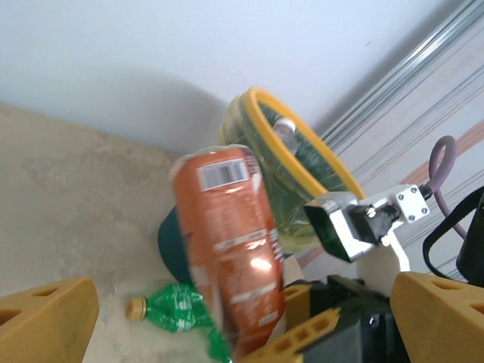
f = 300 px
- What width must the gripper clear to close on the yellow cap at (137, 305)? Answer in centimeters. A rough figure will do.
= 3
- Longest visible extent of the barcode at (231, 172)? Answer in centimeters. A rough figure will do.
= 3
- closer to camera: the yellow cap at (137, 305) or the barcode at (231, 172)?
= barcode
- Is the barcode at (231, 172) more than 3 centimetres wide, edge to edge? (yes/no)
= no
